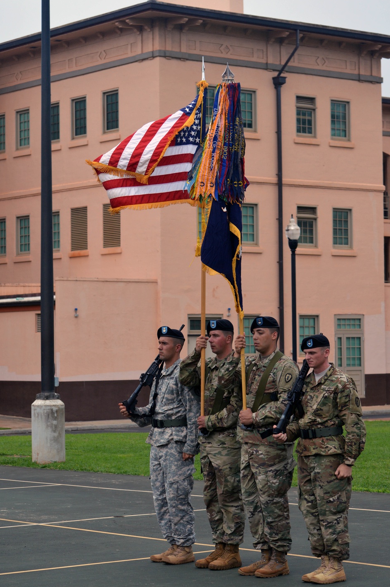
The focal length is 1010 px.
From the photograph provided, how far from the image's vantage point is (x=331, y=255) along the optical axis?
1394 inches

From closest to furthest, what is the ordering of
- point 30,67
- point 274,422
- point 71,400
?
point 274,422 → point 71,400 → point 30,67

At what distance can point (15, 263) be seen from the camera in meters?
36.7

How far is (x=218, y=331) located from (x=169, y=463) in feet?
4.35

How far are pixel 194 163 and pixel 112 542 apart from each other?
13.8 ft

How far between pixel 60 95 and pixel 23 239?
5446 millimetres

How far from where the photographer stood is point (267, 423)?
8.90m

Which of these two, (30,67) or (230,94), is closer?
(230,94)

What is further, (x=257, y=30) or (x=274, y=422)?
(x=257, y=30)

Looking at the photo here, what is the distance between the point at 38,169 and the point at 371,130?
1205 centimetres

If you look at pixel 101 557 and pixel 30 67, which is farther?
pixel 30 67

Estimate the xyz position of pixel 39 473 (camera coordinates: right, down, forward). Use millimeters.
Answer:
(-2670, 3091, 17325)

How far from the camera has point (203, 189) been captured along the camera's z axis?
404 inches

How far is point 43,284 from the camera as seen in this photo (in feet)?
60.2

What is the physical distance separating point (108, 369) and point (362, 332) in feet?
32.6

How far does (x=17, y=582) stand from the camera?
8702mm

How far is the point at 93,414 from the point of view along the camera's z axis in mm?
30843

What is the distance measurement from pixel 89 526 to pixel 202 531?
136cm

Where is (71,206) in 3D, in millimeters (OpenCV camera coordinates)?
(-4253, -2999, 34613)

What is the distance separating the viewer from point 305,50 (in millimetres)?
35295

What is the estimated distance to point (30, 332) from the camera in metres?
31.4

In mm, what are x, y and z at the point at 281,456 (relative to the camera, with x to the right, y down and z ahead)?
(765, 1446, 8942)

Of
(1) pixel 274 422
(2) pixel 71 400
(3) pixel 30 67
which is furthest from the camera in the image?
(3) pixel 30 67
